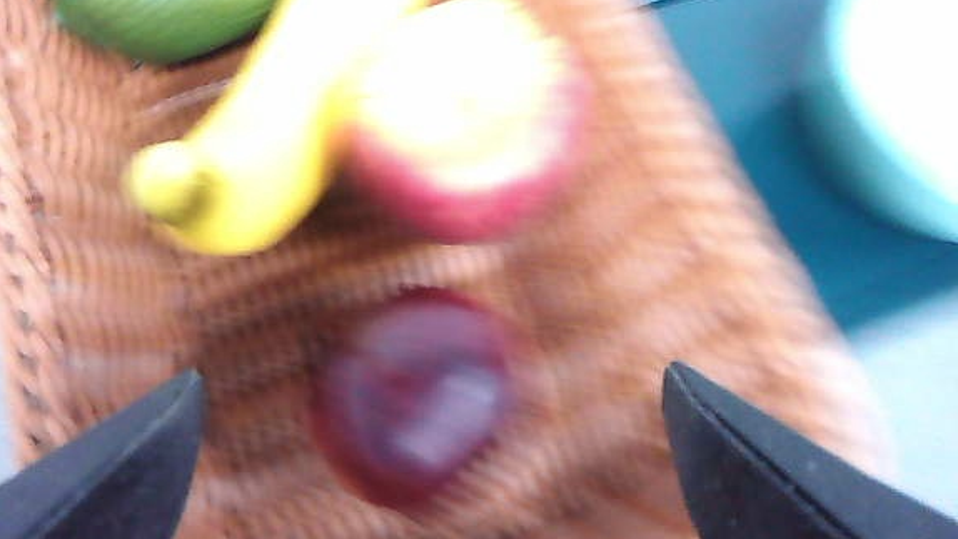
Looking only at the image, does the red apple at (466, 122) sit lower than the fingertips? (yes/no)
No.
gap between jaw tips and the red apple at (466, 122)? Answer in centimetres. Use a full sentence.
Measured at the fingertips, my distance to the red apple at (466, 122) is 9.8cm.
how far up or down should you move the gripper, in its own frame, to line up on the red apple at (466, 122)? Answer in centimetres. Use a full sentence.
The up/down move of the end effector in its own frame that lines it up with the red apple at (466, 122) is 2.0cm up.
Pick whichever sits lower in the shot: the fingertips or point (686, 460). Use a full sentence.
Point (686, 460) is lower in the shot.
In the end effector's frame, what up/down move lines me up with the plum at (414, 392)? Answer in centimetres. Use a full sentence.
In the tool frame, the vertical correction needed to align with the plum at (414, 392) is 3.7cm down.
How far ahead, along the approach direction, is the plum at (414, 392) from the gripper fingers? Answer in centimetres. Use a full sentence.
The along-axis distance from the fingertips to the plum at (414, 392) works out to 5.2cm.
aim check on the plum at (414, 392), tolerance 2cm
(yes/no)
No
